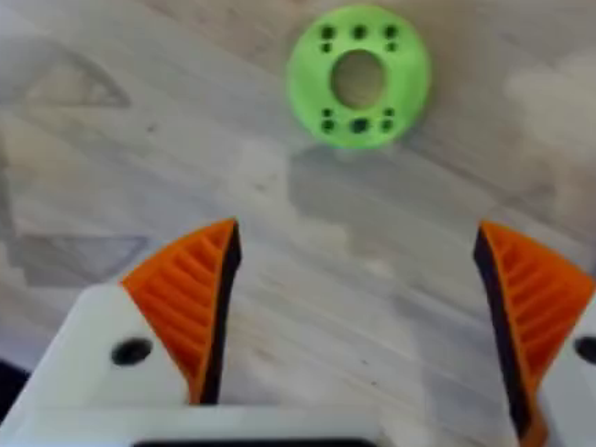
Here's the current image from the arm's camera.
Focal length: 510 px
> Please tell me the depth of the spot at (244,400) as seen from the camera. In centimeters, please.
Roughly 44.9 cm from the viewpoint.
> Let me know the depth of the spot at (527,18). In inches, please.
Maybe 12.1 in.
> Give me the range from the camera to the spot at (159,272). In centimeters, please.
Looks like 17.2 cm.
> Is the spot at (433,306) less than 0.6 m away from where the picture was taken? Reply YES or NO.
YES
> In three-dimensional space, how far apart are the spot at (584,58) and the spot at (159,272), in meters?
About 0.298 m, straight-line.
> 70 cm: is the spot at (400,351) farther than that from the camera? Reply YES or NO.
NO
